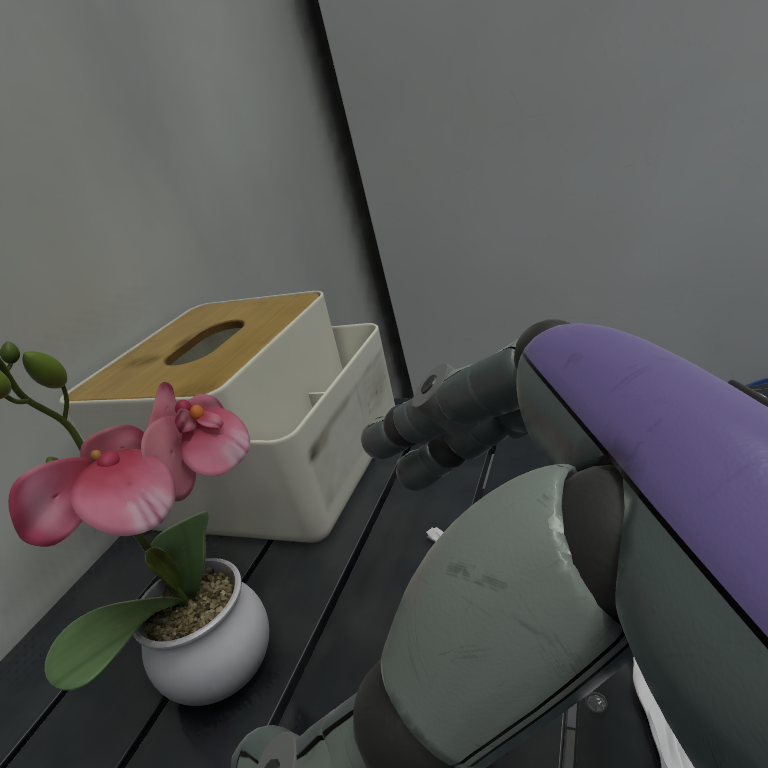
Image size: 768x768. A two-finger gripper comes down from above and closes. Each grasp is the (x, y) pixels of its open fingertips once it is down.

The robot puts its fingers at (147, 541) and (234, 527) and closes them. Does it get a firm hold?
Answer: No

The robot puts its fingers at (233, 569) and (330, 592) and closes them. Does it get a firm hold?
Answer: No

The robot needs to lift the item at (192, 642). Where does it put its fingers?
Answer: [[26, 698], [244, 566]]

